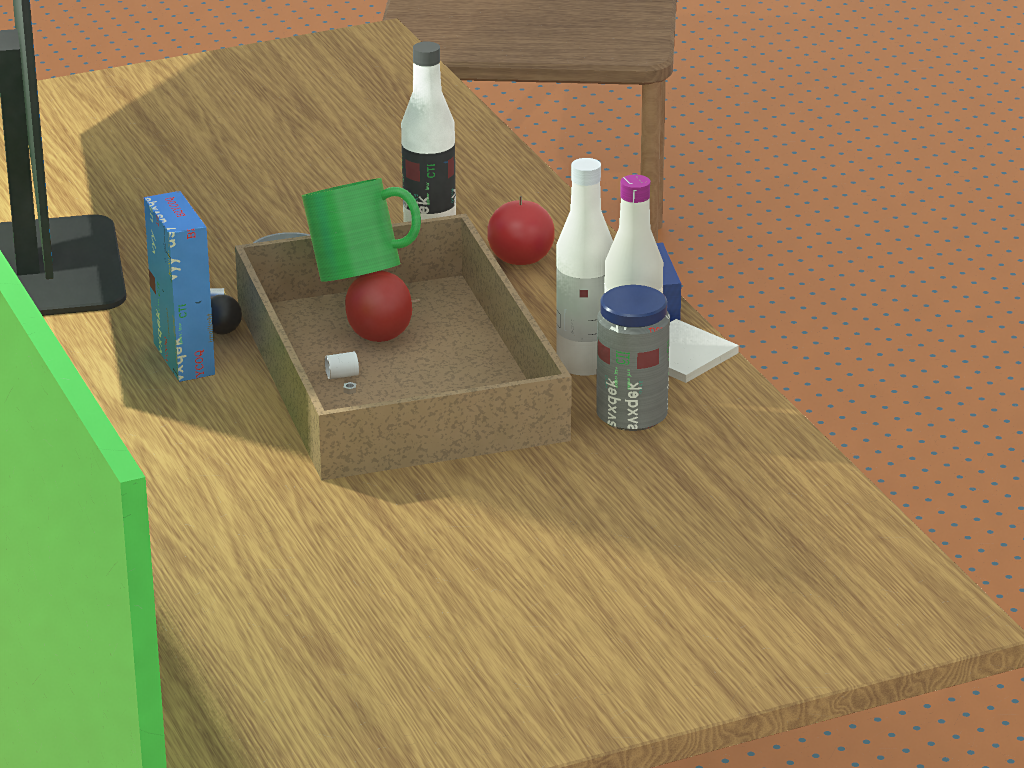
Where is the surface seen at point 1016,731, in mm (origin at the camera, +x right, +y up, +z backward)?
(630, -434, -3917)

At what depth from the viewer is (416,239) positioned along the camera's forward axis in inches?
135.67

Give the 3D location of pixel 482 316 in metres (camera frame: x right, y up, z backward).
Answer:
(-0.032, 0.073, -3.402)

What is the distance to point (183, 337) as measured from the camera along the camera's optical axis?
10.702ft

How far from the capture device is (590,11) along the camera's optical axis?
15.536 ft

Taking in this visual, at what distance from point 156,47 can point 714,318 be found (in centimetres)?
142.5

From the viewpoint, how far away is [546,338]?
321.0 cm

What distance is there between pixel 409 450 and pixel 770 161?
2.320m

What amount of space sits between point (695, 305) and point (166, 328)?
5.673ft

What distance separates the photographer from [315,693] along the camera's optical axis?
9.182 ft

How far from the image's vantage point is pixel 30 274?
3.476 meters

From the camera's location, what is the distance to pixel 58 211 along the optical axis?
363.3 centimetres

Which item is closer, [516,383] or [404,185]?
[516,383]

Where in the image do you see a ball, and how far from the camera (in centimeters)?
(225, 314), 334.9 centimeters

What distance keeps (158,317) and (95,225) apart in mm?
305

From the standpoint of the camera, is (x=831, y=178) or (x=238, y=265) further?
(x=831, y=178)

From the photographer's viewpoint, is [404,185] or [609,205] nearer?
[404,185]

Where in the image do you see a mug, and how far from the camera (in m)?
(356, 228), 3.310 m

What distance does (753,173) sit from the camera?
5298 mm
